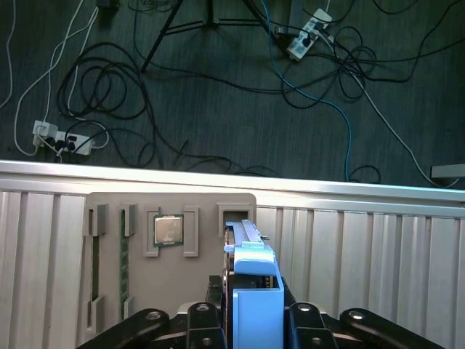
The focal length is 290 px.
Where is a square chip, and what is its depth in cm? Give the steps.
Pixel: (168, 230)
Edges: (168, 215), (168, 246)
Size in pixels = 246 - 215 = 31 px
Actual size ≈ 3.7 cm
Distance from the camera = focal length * actual size / size in pixels = 290 * 3.7 / 31 = 34.6 cm
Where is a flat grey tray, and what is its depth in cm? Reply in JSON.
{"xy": [207, 207], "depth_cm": 35.5}
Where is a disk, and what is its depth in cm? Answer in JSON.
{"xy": [254, 284], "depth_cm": 13.0}
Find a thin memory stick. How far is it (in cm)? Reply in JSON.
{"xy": [124, 270], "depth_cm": 33.4}
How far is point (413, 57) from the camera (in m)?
1.257
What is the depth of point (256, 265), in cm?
13.3
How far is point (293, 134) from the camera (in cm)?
123.0
